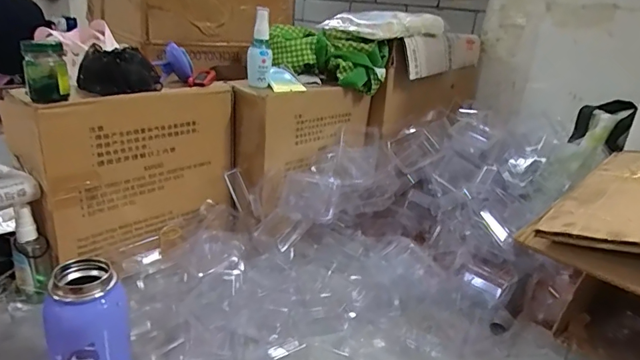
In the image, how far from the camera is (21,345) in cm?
52.8

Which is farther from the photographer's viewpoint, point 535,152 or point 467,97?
point 467,97

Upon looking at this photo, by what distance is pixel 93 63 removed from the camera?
583 mm

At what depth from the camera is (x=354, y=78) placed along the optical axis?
811mm

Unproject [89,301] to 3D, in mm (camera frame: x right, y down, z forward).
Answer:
(-217, 113, 415)

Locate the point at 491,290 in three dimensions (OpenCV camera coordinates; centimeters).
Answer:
(26.1, 16.8, 67.4)

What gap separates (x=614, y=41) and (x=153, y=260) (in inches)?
36.67

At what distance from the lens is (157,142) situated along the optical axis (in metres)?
0.636

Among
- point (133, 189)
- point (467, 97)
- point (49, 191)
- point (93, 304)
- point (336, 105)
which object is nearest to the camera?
point (93, 304)

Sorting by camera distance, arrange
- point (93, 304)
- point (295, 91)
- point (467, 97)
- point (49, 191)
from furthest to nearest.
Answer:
point (467, 97)
point (295, 91)
point (49, 191)
point (93, 304)

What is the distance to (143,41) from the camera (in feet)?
2.746

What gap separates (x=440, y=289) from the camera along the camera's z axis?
67.3 centimetres

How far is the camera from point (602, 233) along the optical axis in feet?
1.468

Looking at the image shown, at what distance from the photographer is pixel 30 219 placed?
0.571 metres

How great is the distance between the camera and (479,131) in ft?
2.621

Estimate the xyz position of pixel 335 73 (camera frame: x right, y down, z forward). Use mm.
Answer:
(28, -197, 816)

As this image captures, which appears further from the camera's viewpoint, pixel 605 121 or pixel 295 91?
pixel 605 121

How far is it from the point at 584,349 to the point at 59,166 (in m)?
0.738

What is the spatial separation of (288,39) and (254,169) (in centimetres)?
26.1

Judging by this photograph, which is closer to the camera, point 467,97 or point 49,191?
point 49,191

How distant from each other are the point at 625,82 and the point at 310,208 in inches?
26.32

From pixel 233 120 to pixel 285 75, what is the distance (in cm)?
12.1

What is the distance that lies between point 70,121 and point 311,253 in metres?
0.402
